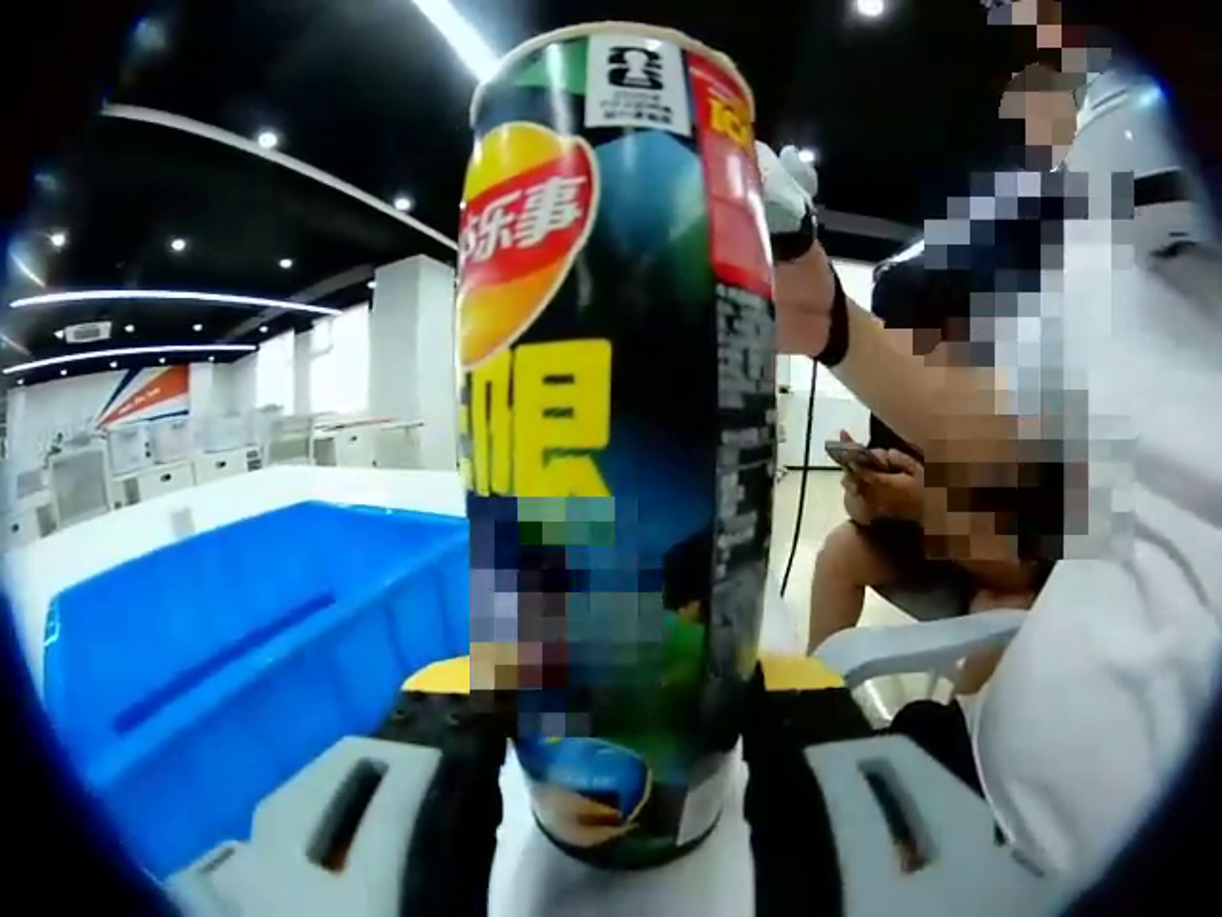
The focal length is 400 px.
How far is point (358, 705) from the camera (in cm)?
9.0
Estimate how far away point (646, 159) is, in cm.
4.9
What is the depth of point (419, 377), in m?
3.648
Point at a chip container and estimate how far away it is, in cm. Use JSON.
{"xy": [615, 440], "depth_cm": 5.7}
